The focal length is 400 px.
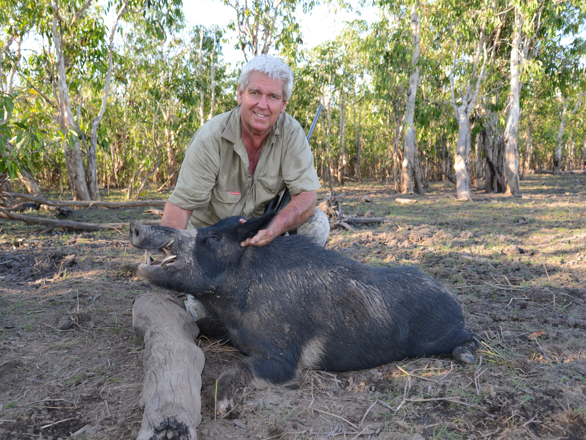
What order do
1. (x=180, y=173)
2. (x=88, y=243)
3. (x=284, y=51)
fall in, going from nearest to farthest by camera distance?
(x=180, y=173), (x=88, y=243), (x=284, y=51)

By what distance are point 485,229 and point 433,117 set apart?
9.94 metres

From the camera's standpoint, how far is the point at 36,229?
7.66m

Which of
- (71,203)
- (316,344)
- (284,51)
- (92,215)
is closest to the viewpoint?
(316,344)

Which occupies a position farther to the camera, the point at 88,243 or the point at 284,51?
the point at 284,51

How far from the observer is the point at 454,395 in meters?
2.58

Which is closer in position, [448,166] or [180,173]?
[180,173]

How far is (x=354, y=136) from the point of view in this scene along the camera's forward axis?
104ft

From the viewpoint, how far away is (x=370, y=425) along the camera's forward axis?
2.29 m

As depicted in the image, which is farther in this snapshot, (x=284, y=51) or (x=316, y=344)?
(x=284, y=51)

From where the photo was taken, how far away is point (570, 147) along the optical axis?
40753 millimetres

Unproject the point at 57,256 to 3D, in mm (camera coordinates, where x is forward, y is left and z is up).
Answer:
(5499, 3293, -506)

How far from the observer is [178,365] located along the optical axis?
238cm

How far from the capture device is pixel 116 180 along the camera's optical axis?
74.5ft

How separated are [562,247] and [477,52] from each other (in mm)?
10560

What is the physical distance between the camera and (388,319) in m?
2.99

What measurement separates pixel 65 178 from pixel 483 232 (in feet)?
75.0

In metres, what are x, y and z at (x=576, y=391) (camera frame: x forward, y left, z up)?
(2.49, -1.74, -1.05)

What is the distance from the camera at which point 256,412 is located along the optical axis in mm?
2388

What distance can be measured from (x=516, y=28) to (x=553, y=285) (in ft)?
39.9

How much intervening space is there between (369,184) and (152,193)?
41.6 ft

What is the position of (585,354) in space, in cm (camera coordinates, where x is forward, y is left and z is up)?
(295, -213, -98)

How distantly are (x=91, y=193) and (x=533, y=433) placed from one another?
45.3 feet
